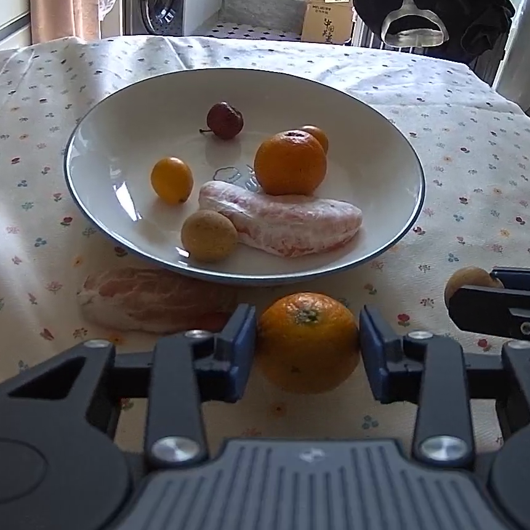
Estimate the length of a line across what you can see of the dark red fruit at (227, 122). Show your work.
Physical size ≈ 2.7 cm
Opposite edges: (206, 114), (242, 129)
Size in pixels = √((242 − 206)² + (129 − 114)²) = 39 px
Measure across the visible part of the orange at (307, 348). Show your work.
Physical size ≈ 3.2 cm
Opposite edges: (307, 292), (307, 394)
Size in pixels = 394 − 292 = 102 px
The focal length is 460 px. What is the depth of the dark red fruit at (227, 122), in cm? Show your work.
Distance = focal length × physical size ÷ size in pixels = 460 × 2.7 ÷ 39 = 31.8 cm
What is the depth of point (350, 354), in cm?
13.4
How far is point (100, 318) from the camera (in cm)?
18.3
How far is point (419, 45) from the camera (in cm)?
115.7
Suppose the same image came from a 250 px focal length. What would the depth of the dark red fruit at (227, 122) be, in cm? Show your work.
Distance = focal length × physical size ÷ size in pixels = 250 × 2.7 ÷ 39 = 17.3 cm
